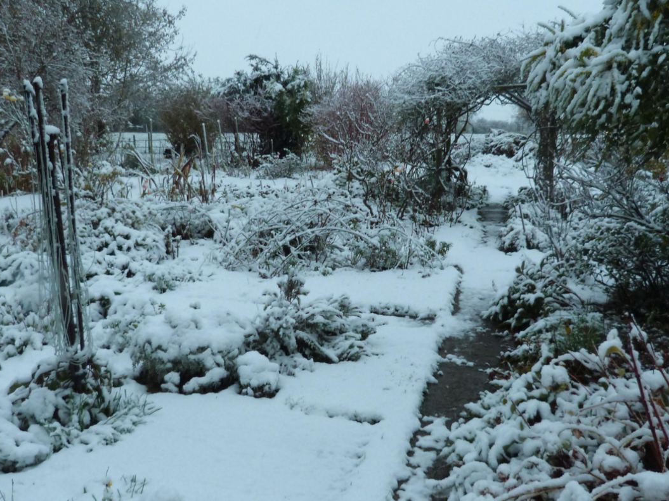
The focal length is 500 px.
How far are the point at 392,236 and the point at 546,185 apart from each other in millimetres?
1653

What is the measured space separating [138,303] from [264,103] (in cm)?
1258

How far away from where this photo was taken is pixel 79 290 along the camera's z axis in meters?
2.28

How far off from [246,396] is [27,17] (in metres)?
6.71

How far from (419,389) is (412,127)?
611 centimetres

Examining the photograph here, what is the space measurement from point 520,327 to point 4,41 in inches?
319

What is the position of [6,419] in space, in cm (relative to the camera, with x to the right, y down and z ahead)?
(-134, 69, 207)

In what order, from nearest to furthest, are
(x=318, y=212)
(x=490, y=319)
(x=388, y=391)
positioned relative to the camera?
(x=388, y=391) → (x=490, y=319) → (x=318, y=212)

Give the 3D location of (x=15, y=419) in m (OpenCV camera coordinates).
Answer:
(-1.33, 0.71, 2.10)

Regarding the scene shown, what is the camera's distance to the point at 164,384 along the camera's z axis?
2.70 metres

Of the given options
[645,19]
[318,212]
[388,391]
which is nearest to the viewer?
[645,19]

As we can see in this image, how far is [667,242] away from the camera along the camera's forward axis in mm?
2945

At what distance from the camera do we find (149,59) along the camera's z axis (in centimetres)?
1232

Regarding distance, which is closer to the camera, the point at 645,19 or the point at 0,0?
the point at 645,19

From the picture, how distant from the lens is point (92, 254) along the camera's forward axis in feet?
16.3

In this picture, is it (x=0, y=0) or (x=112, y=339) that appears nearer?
(x=112, y=339)

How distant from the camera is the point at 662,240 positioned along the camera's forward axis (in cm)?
304

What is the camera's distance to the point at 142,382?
2.79 metres

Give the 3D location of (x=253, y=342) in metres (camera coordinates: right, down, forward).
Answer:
(-0.49, 0.56, 3.05)

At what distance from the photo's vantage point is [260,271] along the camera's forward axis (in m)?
4.86

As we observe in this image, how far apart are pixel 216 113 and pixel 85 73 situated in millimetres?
8700

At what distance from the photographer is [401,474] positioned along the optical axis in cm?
202

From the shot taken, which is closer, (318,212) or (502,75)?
(318,212)
